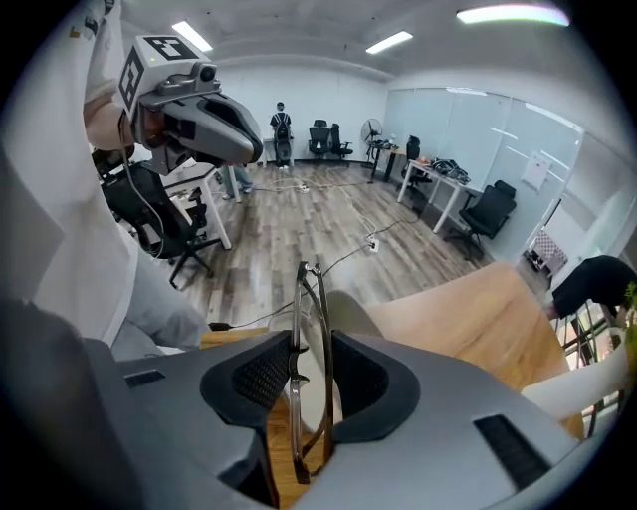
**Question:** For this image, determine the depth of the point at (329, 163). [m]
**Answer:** Roughly 3.999 meters from the viewpoint.

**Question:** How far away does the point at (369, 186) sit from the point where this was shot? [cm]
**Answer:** The point at (369, 186) sits about 286.3 centimeters away.

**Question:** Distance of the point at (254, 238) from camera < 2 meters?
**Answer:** Yes

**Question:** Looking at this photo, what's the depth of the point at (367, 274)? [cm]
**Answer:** Somewhere near 131.2 centimeters.

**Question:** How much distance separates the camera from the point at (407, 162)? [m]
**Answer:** It's 2.474 meters away.

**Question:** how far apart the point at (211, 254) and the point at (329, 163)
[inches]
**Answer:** Roughly 158.7 inches in a straight line.

